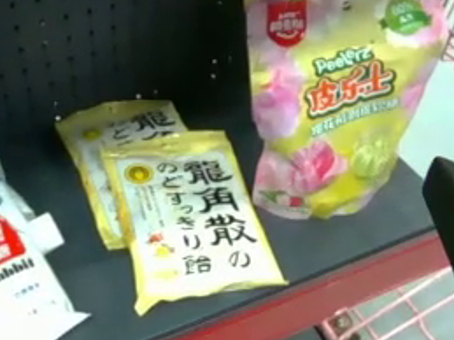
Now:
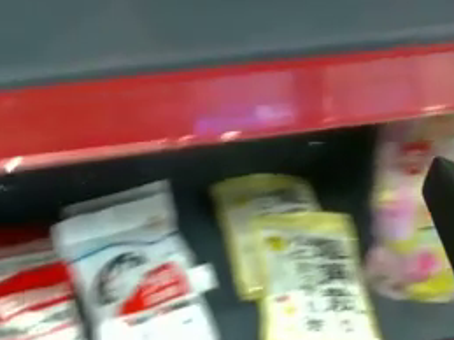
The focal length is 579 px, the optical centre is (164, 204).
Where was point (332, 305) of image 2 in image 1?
[218, 237]
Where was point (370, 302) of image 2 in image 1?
[262, 227]
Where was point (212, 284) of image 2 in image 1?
[56, 239]
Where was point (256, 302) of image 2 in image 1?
[127, 249]
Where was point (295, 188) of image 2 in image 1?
[157, 111]
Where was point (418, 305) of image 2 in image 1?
[321, 221]
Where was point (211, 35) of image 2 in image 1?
out of view
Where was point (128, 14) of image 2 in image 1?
out of view
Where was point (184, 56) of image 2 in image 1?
out of view
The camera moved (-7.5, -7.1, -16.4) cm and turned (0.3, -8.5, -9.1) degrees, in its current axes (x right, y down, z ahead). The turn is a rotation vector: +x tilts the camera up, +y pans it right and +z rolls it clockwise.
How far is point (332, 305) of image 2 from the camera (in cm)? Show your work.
In image 1: (218, 237)
Lens distortion: small
Without the rotation = (218, 237) rotated by (-0.3, 8.5, 9.1) degrees = (300, 256)
Shift in y = 256 - 305 = -49 px
Pixels from centre = 256 - 204 = 52 px
Depth = (focal length · move down - pixels from centre · move ahead) / shift = (579 · (-7.1) - 52 · (-16.4)) / (-49) = (-4110.9 - (-852.8)) / (-49) = -3258.1 / (-49) = 66.5 cm
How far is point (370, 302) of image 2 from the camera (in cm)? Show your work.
In image 1: (262, 227)
Lens distortion: small
Without the rotation = (262, 227) rotated by (-0.3, 8.5, 9.1) degrees = (348, 254)
Shift in y = 254 - 302 = -48 px
Pixels from centre = 254 - 204 = 50 px
Depth = (focal length · move down - pixels from centre · move ahead) / shift = (579 · (-7.1) - 50 · (-16.4)) / (-48) = (-4110.9 - (-820)) / (-48) = -3290.9 / (-48) = 68.6 cm
